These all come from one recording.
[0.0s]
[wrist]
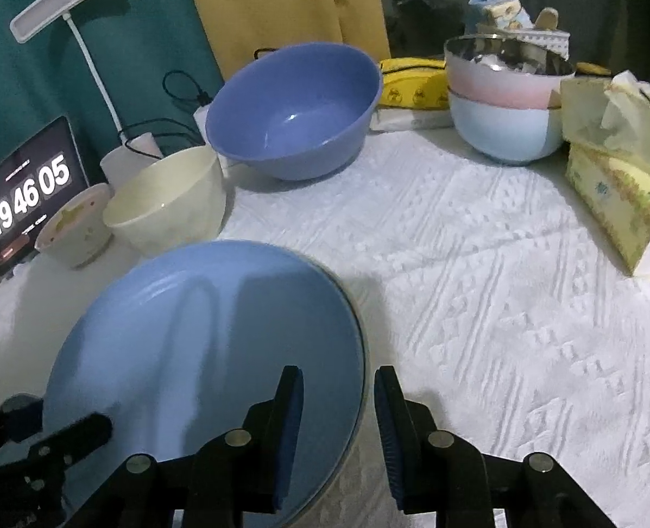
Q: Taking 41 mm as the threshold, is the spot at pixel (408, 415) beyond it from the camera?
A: yes
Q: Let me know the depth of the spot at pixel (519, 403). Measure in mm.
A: 128
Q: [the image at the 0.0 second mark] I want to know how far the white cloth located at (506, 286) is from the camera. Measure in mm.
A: 177
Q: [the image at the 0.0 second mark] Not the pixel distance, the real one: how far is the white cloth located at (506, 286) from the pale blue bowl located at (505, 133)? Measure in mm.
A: 133
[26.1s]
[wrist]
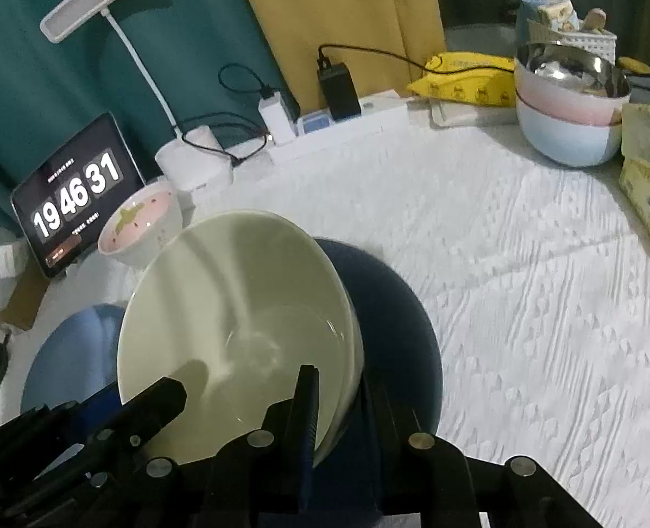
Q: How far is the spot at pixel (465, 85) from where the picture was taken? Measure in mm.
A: 325
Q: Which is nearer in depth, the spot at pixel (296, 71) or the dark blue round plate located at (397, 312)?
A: dark blue round plate located at (397, 312)
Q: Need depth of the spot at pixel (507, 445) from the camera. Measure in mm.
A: 147
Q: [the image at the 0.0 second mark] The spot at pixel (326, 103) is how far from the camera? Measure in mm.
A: 323
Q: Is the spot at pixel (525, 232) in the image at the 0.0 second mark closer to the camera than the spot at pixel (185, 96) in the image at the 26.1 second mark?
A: yes
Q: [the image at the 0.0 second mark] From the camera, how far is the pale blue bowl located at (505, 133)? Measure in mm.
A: 225
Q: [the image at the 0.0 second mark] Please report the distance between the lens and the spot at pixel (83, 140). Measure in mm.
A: 403
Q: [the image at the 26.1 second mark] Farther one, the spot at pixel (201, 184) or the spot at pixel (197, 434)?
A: spot at pixel (201, 184)
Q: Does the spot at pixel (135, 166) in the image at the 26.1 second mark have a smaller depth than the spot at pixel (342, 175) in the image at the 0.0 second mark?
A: no
